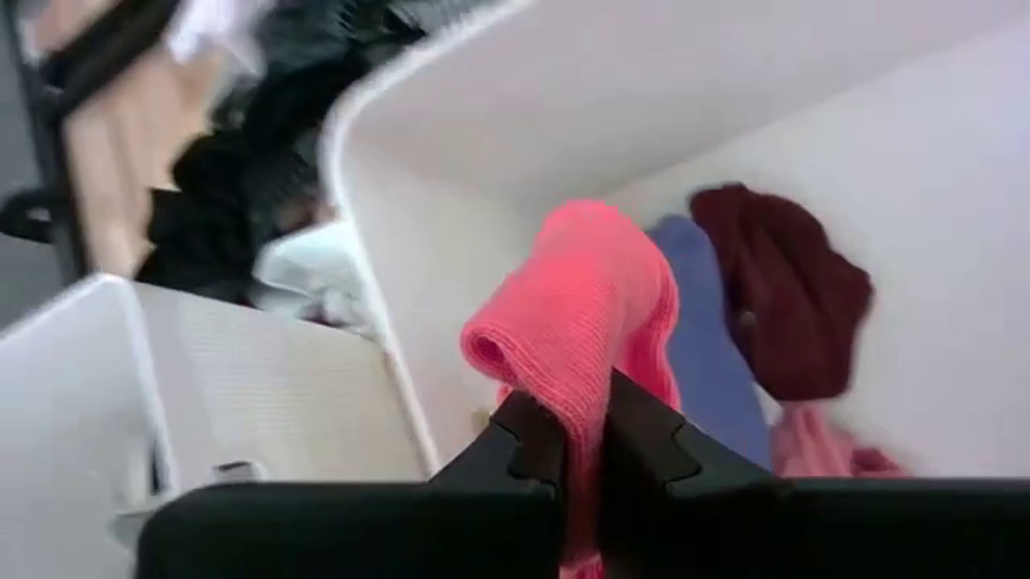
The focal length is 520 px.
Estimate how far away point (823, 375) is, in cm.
28.5
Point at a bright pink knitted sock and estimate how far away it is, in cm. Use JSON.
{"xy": [576, 316], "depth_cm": 8.8}
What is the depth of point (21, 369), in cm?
30.2
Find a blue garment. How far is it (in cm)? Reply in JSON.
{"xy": [705, 361], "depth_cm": 26.5}
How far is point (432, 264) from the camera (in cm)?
19.0
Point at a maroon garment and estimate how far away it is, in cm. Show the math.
Position in the image: (799, 291)
Edges: (764, 195), (829, 395)
Apparent size = √((829 − 764)² + (395 − 195)²) = 210 px
Actual size ≈ 11.7 cm
Distance = focal length × actual size / apparent size = 520 × 11.7 / 210 = 29.0 cm
